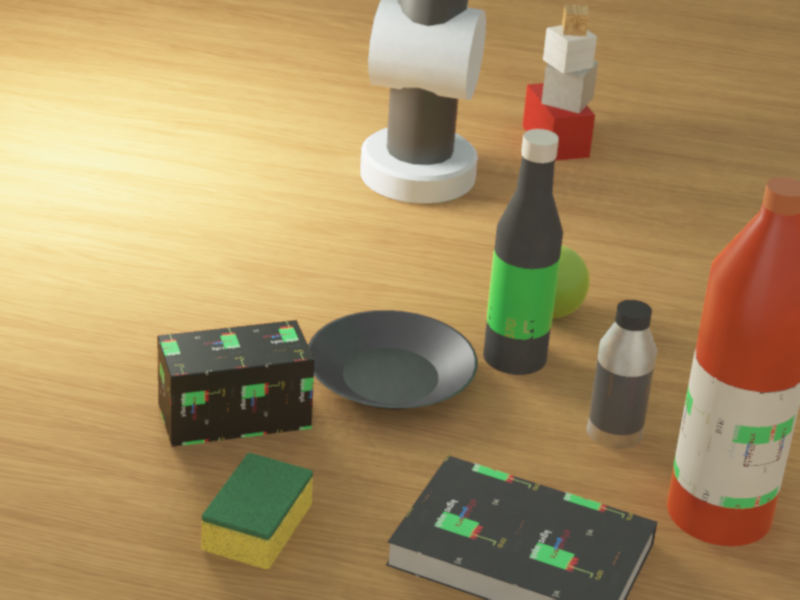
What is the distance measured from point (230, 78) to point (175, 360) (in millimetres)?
705

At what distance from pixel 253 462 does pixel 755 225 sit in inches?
17.45

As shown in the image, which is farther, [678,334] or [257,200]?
[257,200]

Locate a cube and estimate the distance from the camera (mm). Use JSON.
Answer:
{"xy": [575, 20], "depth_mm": 1913}

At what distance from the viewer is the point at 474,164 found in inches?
74.26

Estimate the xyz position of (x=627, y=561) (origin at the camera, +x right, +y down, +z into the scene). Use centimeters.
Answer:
(17.8, 20.4, 136.4)

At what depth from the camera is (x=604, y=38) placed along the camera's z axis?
2.265 metres

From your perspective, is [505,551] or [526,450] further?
[526,450]

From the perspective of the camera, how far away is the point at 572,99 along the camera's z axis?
1.950 metres

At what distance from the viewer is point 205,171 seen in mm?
1900

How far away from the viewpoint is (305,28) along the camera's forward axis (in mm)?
2233

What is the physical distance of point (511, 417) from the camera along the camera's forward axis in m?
1.556

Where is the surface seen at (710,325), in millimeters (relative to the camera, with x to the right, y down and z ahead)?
(239, 20, 1343)

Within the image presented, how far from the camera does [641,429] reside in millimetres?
1528

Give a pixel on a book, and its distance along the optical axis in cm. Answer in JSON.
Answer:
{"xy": [518, 539], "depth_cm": 137.8}

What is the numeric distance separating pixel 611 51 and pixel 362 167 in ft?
1.605

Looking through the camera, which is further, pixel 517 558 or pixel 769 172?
pixel 769 172

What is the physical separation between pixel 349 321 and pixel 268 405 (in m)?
0.166

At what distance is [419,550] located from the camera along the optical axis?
1360mm
